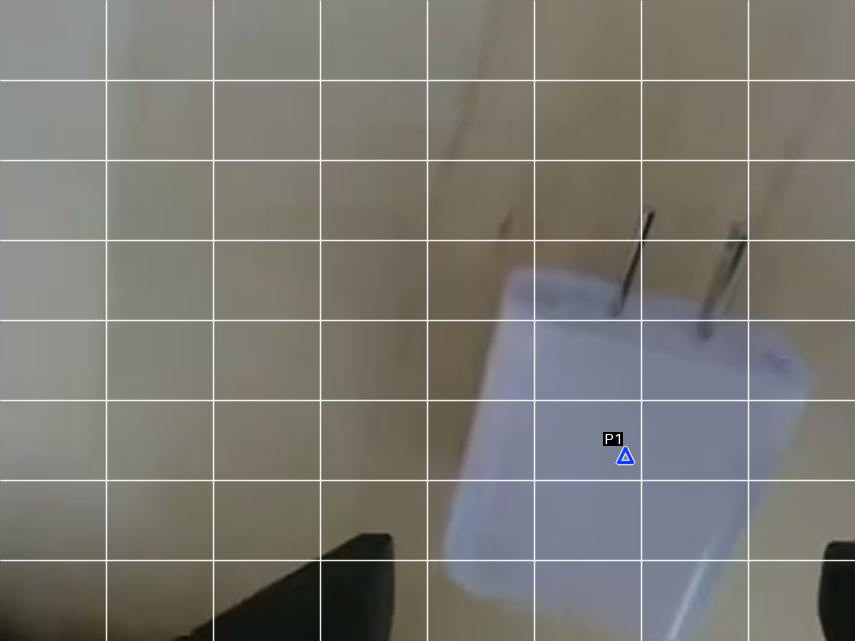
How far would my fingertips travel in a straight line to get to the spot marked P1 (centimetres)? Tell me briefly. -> 1.6 centimeters in a straight line.
